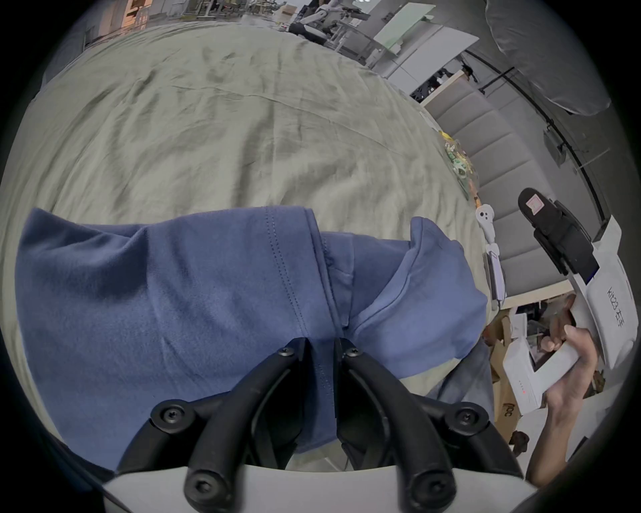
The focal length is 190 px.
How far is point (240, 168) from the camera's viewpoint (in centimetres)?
13.5

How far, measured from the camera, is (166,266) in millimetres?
89

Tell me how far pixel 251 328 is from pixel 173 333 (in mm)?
50

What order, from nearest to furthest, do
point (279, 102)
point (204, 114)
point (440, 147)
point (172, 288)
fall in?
1. point (172, 288)
2. point (204, 114)
3. point (279, 102)
4. point (440, 147)

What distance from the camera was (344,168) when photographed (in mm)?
199

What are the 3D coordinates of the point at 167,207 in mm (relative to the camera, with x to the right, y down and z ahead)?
(-103, -33, 99)

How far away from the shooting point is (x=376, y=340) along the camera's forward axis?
14.7 centimetres

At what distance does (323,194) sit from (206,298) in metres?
0.130

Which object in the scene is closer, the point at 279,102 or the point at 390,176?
the point at 279,102

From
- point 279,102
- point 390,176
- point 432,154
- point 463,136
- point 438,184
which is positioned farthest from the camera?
point 463,136

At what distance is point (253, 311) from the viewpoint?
4.24 inches

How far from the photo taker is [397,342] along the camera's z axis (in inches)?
5.84

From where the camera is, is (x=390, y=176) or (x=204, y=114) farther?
(x=390, y=176)

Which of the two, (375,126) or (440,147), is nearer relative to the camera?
(375,126)

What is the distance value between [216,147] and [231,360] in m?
0.163

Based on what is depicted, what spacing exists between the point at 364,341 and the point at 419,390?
12.1 centimetres

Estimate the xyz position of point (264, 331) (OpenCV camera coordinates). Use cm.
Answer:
(-3.5, 4.5, 10.8)

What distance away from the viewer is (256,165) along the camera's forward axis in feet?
0.471

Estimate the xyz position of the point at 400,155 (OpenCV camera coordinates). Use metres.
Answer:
(0.148, -0.189, 0.300)

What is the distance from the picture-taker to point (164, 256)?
0.089m

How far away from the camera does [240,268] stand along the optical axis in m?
0.107

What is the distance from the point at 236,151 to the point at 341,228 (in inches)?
4.56
